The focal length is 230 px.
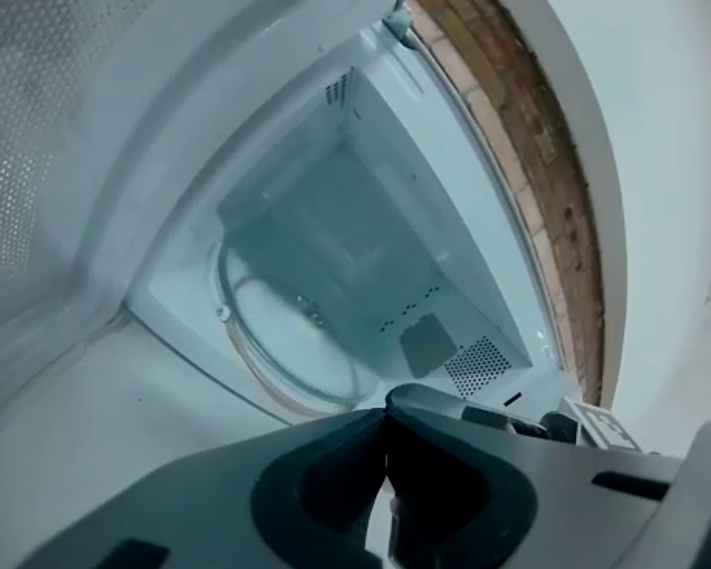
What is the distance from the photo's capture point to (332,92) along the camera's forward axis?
0.339ft

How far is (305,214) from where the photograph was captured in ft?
1.201

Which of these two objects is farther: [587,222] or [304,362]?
[587,222]

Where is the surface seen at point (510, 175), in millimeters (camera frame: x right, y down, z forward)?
(326, -236, 415)

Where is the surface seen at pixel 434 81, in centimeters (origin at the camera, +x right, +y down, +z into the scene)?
(3.7, -10.3, 9.2)

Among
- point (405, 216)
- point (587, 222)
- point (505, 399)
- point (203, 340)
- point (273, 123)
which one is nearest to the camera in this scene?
point (273, 123)

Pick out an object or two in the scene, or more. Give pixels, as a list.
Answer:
- plate [287, 338]

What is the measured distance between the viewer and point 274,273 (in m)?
0.291

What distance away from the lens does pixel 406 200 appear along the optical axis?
316mm

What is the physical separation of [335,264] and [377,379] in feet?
0.652

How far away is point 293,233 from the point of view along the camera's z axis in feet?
1.223

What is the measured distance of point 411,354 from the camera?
1.098 ft

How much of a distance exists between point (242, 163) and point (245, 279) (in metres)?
0.140

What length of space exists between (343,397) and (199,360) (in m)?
0.144

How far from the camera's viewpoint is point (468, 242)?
0.463 feet

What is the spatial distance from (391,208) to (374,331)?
22.1 centimetres

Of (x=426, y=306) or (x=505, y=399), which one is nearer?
(x=505, y=399)

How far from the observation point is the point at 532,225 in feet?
1.517
